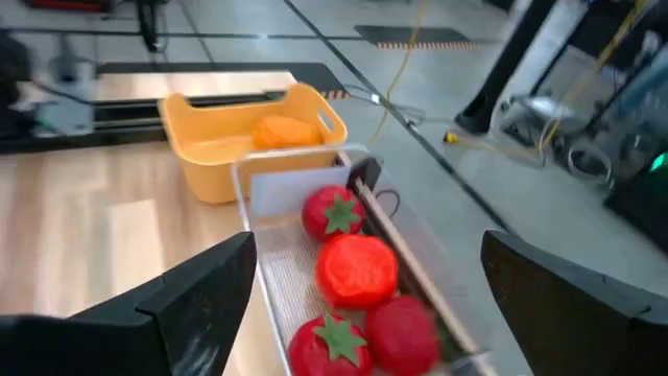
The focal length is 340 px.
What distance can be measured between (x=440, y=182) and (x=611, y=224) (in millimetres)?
1090

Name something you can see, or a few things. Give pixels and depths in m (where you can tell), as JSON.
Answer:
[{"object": "clear bin", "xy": [273, 193]}, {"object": "orange bin", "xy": [245, 130], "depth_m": 0.498}, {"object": "orange-yellow bin", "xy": [210, 157]}]

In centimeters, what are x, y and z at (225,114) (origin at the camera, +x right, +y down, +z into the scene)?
(-15.4, -10.5, 46.7)

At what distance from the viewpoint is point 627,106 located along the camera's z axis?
2.420 metres

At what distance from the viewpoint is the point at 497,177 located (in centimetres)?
210.8

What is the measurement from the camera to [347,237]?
335 millimetres

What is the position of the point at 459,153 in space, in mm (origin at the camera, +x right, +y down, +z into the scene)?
(797, -243, 2209)

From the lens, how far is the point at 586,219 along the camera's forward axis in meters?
2.004

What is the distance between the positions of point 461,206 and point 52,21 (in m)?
2.874

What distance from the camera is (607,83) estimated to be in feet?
8.850

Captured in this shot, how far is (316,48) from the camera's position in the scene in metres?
2.869

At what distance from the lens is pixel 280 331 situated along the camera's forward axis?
1.045ft

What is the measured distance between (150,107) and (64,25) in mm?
2526

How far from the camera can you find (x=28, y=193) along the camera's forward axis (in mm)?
363

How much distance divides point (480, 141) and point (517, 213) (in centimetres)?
67.3

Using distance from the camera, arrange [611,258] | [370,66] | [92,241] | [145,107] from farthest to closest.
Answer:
[370,66] > [611,258] > [145,107] > [92,241]

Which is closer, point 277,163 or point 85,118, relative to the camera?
point 277,163

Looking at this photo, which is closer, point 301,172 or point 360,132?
point 301,172
